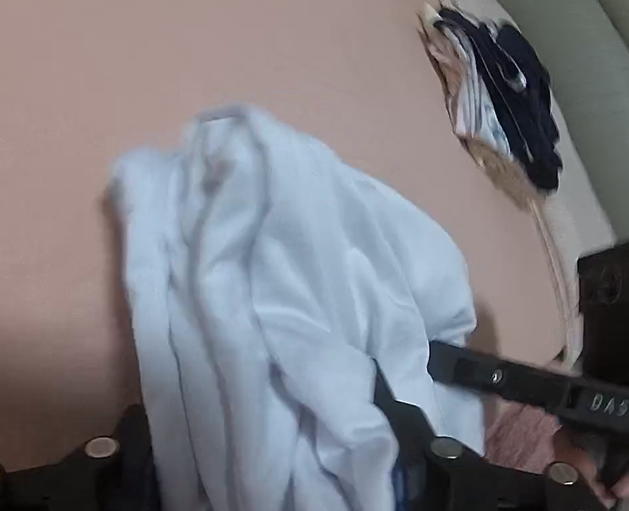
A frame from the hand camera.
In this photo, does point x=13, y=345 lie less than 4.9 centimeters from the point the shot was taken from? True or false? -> False
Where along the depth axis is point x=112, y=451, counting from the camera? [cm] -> That's 7.5 centimeters.
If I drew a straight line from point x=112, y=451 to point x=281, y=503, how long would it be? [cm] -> Straight line: 4.0 centimeters.
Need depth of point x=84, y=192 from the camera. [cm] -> I'd say 13.5 centimeters.
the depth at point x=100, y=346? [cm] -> Somewhere near 12.5 centimeters.
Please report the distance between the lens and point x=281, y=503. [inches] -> I'd say 3.3 inches.
